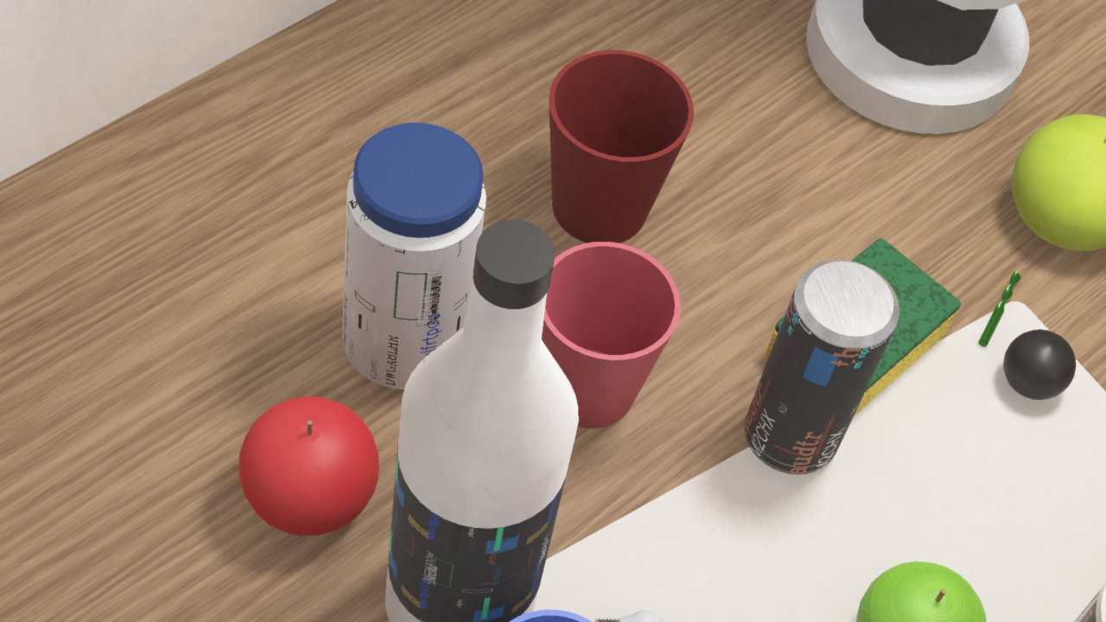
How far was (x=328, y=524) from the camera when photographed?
921 mm

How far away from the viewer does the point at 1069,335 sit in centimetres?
108.2

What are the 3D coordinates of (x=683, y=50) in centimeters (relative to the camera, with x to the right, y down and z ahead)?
(8.3, -16.6, 117.6)

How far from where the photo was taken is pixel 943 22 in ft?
3.65

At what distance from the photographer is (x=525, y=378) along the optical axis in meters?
0.74

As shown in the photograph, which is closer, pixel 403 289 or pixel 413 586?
pixel 413 586

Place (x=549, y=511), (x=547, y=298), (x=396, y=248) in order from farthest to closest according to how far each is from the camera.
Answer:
(x=547, y=298), (x=396, y=248), (x=549, y=511)

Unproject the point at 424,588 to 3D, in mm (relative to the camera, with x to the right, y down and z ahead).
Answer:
(-60, 129, 860)

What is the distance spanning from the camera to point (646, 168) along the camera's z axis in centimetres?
100.9

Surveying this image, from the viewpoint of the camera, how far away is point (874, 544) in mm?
987

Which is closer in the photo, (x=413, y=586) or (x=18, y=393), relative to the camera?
(x=413, y=586)

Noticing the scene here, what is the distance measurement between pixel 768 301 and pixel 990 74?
0.22 m

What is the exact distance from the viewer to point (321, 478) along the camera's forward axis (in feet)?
2.97

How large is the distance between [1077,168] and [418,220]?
409mm

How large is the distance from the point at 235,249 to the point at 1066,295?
48.9 cm

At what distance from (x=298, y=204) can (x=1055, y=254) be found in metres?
0.45

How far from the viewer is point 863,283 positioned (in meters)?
0.92

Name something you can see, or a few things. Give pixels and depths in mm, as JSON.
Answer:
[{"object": "cup", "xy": [607, 320], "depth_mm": 1014}, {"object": "can", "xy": [820, 365], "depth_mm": 916}]
